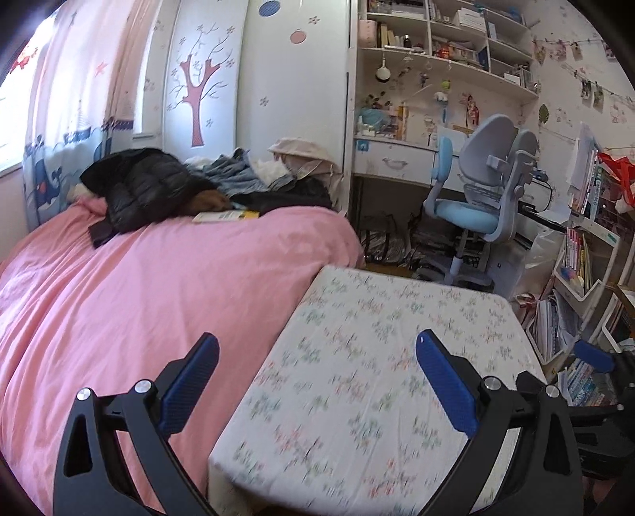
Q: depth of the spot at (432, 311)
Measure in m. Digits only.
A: 0.461
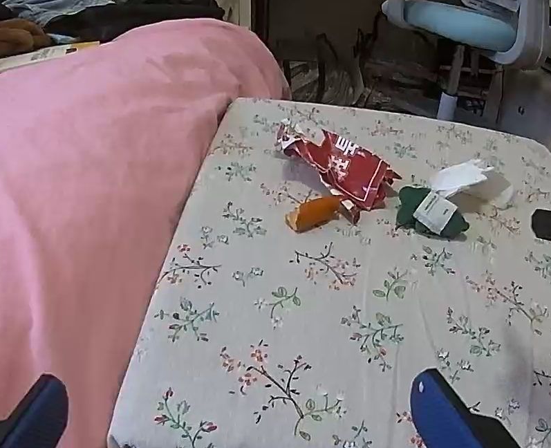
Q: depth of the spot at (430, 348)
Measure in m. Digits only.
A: 0.275
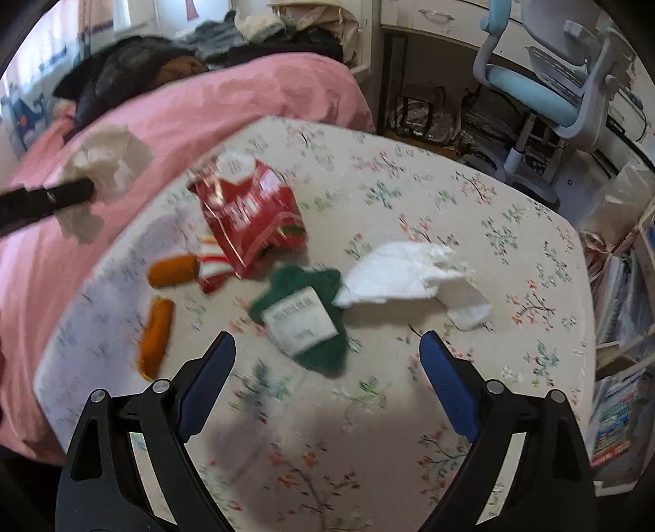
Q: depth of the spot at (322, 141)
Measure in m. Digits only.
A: 0.287
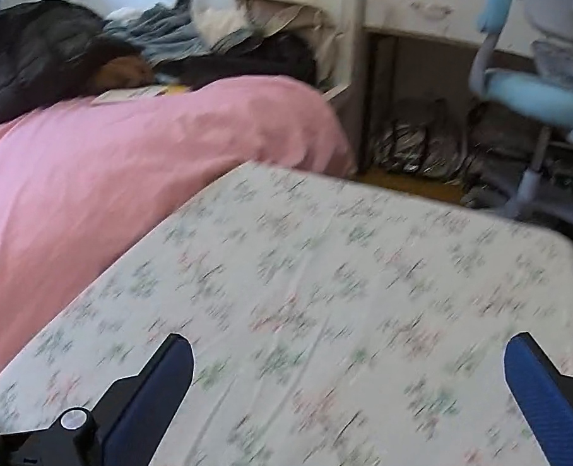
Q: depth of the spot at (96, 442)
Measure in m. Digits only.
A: 0.069
